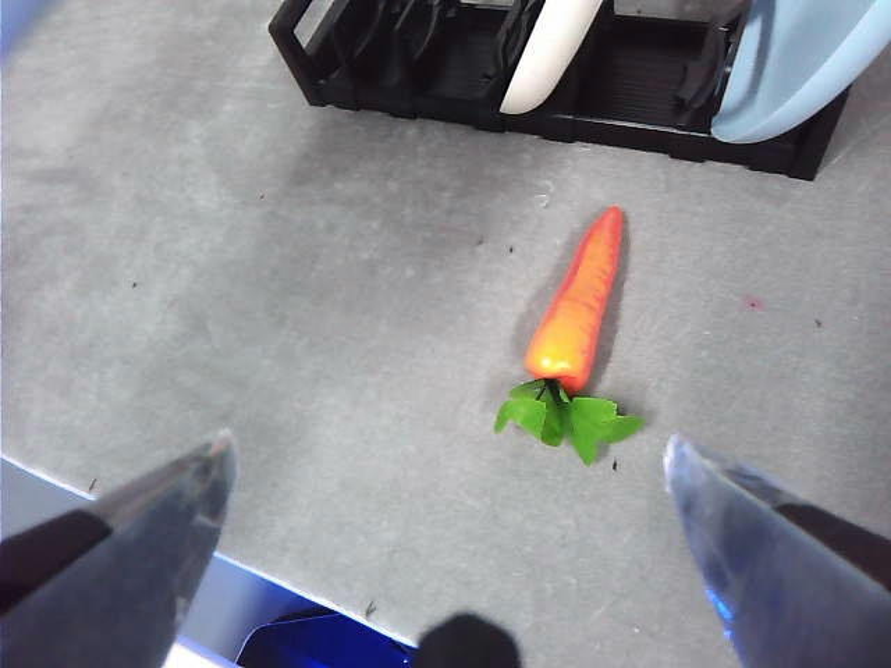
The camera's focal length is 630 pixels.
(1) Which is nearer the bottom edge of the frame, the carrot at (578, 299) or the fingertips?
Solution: the fingertips
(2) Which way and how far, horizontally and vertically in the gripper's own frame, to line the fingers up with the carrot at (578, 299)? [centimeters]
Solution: right by 7.4 cm, down by 4.6 cm
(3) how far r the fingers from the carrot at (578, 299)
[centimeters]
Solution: ~25.9 cm
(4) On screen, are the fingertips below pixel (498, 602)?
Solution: no
